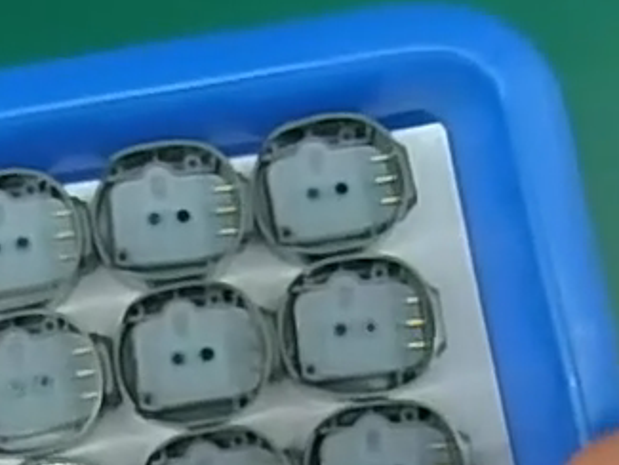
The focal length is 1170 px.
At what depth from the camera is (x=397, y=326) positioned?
21.3 centimetres

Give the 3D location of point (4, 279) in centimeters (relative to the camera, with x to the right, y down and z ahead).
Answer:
(-5.5, 0.9, 20.8)

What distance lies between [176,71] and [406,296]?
0.06 m

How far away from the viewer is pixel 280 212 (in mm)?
213

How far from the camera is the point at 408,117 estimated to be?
22.6 centimetres

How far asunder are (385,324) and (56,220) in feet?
0.20

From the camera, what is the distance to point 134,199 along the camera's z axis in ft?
0.69

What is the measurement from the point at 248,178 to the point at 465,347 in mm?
51

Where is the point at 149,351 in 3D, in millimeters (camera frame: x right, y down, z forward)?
(-28, 21, 207)

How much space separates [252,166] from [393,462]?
58 millimetres

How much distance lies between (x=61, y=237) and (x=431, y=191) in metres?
0.07

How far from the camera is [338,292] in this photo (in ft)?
0.70

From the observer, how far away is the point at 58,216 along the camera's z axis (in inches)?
8.23

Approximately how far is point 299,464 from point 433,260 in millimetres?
46

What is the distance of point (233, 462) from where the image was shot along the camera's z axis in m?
0.21

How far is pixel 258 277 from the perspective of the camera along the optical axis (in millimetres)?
211

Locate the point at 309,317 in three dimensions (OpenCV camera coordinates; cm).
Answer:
(0.0, 1.5, 21.1)

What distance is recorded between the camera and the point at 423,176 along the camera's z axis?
22.3cm
